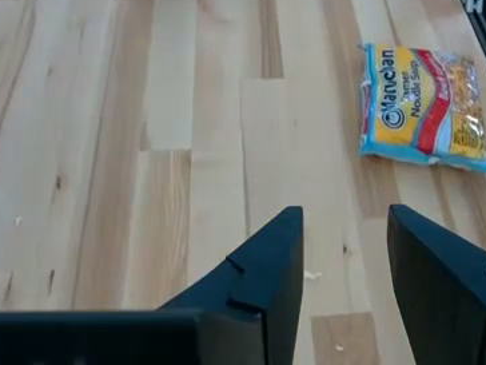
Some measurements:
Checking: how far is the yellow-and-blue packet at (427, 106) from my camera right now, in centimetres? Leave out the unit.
38.4
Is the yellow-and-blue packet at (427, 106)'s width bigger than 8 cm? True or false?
True.
